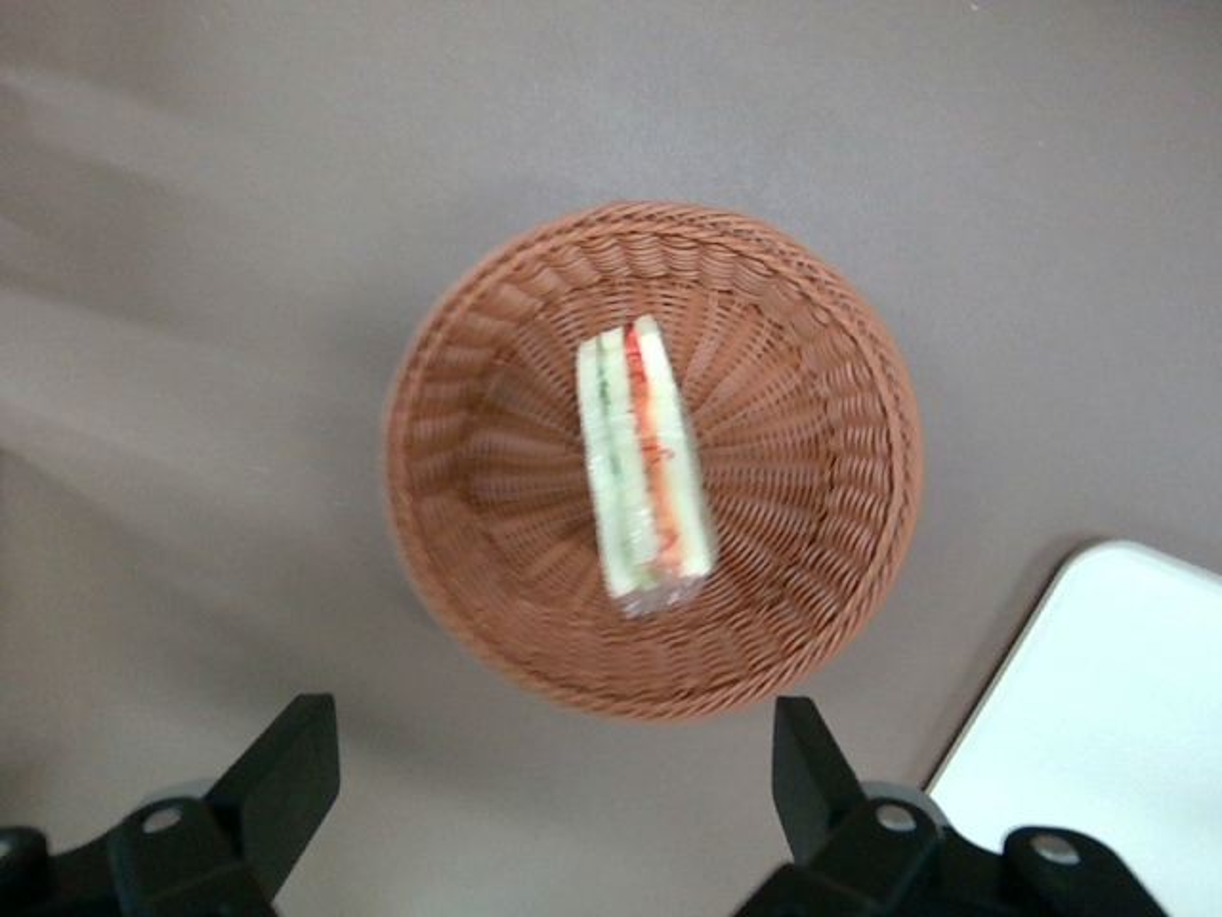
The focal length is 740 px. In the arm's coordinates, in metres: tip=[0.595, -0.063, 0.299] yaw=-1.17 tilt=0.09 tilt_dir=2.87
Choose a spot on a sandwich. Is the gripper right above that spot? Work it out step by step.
Sandwich: at (646, 469)
Spot straight below the gripper: (610, 481)
Error right in the image ~ 0.018 m
Error up in the image ~ 0.006 m
Image right, in the arm's axes = (cos(yaw), sin(yaw)) = (cos(-1.17), sin(-1.17)) = (0.390, -0.921)
Image up, in the arm's axes = (-sin(yaw), cos(yaw)) = (0.921, 0.390)
Move = error right * image right + error up * image up = 0.018 * (0.390, -0.921) + 0.006 * (0.921, 0.390) = (0.013, -0.014) m
New position = tip + move = (0.595, -0.063) + (0.013, -0.014) = (0.608, -0.077) m
Distance to move = sqrt(0.013**2 + (-0.014)**2) = 0.019 m
Lined up (within 0.02 m)? 0.019 < 0.02, so yes
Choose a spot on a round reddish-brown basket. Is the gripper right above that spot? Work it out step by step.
Round reddish-brown basket: at (841, 574)
Spot straight below the gripper: (610, 481)
Error right in the image ~ 0.129 m
Error up in the image ~ -0.071 m
Image right, in the arm's axes = (cos(yaw), sin(yaw)) = (cos(-1.17), sin(-1.17)) = (0.390, -0.921)
Image up, in the arm's axes = (-sin(yaw), cos(yaw)) = (0.921, 0.390)
Move = error right * image right + error up * image up = 0.129 * (0.390, -0.921) + (-0.071) * (0.921, 0.390) = (-0.015, -0.146) m
New position = tip + move = (0.595, -0.063) + (-0.015, -0.146) = (0.580, -0.209) m
Distance to move = sqrt((-0.015)**2 + (-0.146)**2) = 0.147 m
Lined up (within 0.02 m)? 0.147 >= 0.02, so no
